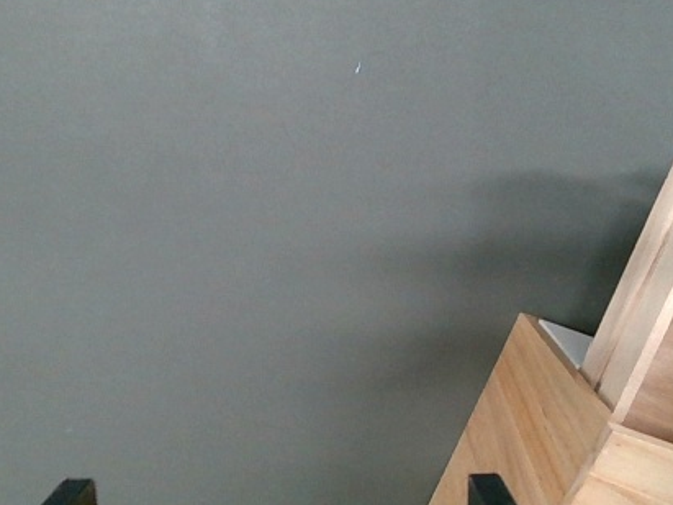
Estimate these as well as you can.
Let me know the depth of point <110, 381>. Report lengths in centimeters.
Maybe 59.8 cm.

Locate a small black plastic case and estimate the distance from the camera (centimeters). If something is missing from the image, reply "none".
none

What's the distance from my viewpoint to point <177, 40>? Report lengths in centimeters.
52.0 cm, roughly.

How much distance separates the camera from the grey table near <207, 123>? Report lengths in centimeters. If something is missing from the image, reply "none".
53.6 cm.

